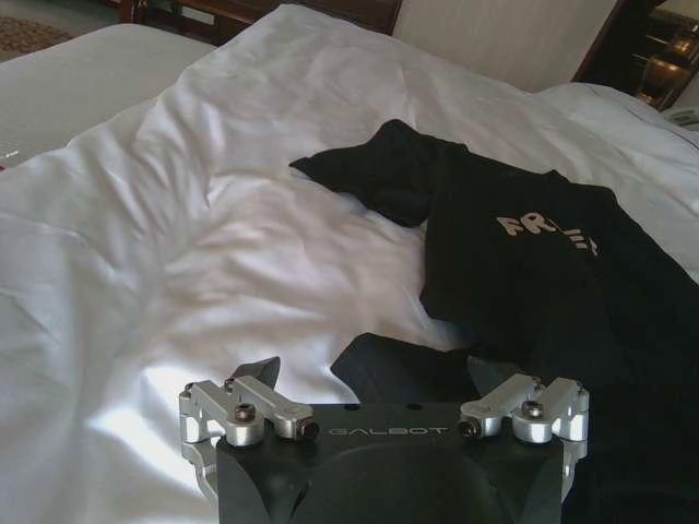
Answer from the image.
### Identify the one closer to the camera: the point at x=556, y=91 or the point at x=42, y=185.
Going with the point at x=42, y=185.

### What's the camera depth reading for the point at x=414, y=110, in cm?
84.7 cm from the camera.

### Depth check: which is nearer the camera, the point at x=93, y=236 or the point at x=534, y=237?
The point at x=93, y=236 is closest.

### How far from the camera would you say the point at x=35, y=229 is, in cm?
29.8 cm or so.

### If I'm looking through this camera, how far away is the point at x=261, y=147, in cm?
Roughly 54.4 cm.

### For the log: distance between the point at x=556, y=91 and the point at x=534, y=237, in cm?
Around 134.3 cm, point to point.

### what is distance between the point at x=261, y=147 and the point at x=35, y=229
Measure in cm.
That's roughly 29.6 cm.

